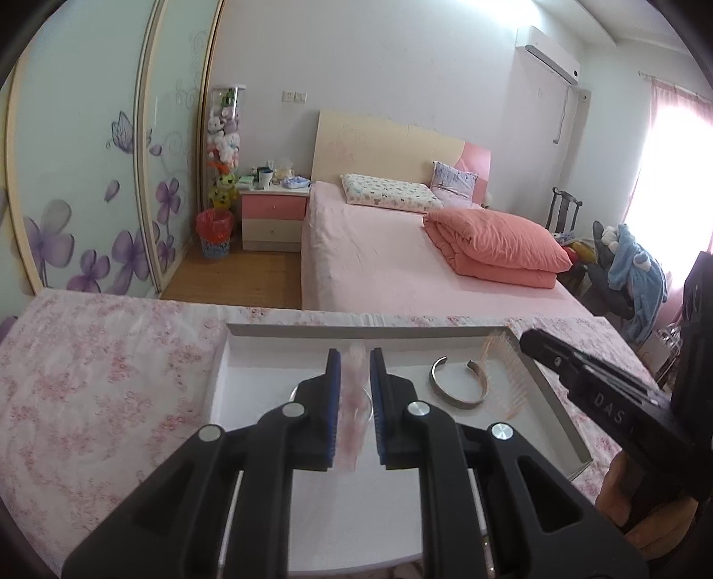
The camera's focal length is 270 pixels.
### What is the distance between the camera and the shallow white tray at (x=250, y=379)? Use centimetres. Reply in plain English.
The camera sees the shallow white tray at (x=250, y=379) at a depth of 22.6 centimetres.

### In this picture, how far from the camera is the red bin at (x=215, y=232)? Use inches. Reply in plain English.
The red bin at (x=215, y=232) is at a depth of 62.9 inches.

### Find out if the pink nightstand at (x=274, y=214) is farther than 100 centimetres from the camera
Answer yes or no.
Yes

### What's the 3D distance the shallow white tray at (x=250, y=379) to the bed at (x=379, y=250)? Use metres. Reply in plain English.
Between the shallow white tray at (x=250, y=379) and the bed at (x=379, y=250), the distance is 1.024 metres.

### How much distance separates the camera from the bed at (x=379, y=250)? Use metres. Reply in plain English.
Along the camera's viewing axis, the bed at (x=379, y=250) is 1.196 metres out.

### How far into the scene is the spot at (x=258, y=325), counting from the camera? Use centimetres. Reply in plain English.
The camera sees the spot at (x=258, y=325) at a depth of 24.2 centimetres.

